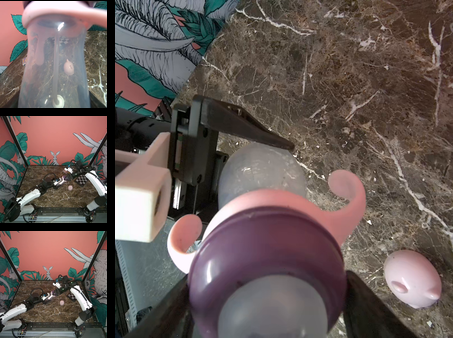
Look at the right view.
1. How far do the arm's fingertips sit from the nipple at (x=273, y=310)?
About 0.032 meters straight-line.
